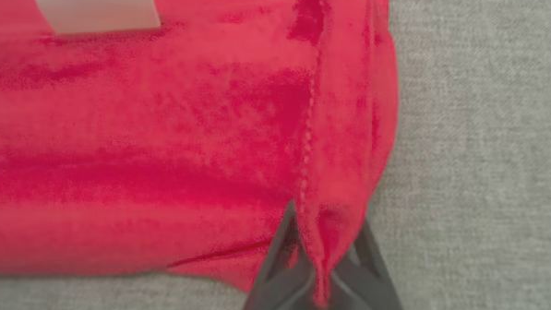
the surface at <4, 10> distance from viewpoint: 0.138 m
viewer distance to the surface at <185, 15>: 0.132 m
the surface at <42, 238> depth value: 0.100 m
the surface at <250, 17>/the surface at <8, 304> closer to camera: the surface at <8, 304>
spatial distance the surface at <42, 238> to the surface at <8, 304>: 0.015 m
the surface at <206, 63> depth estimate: 0.113 m
